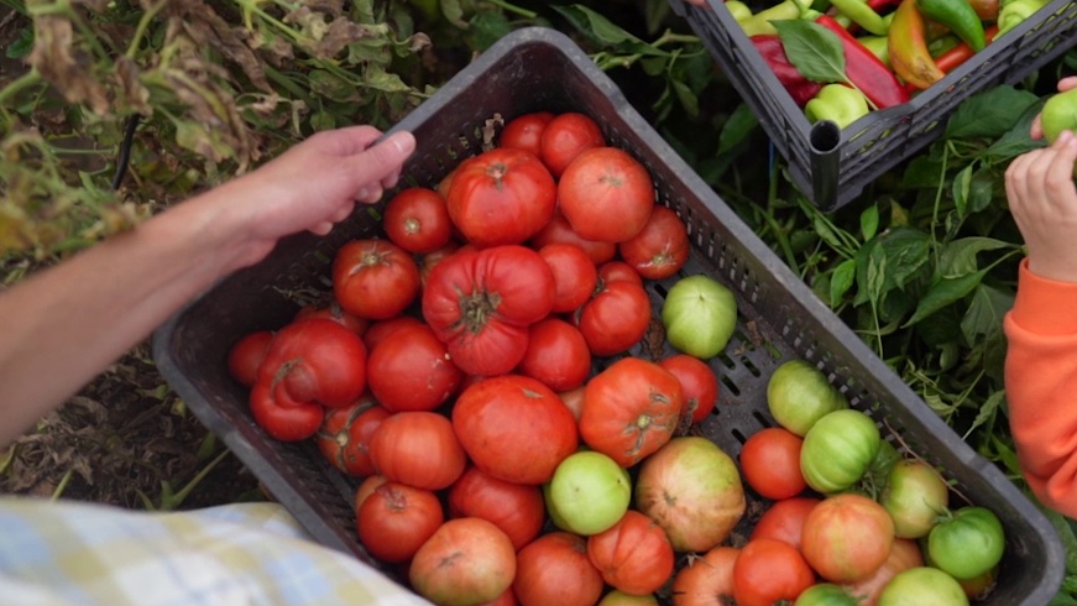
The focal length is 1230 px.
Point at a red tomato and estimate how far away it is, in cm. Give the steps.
Location: (487, 304)
Edges: (449, 358), (536, 251)
Size in pixels = sqrt((536 - 449)^2 + (358 - 251)^2) = 138 px
True size ≈ 9.1 cm
Depth = focal length * true size / size in pixels = 1230 * 9.1 / 138 = 81.1 cm
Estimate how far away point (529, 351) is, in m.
0.85
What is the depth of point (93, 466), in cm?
88.8
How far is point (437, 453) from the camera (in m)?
0.80
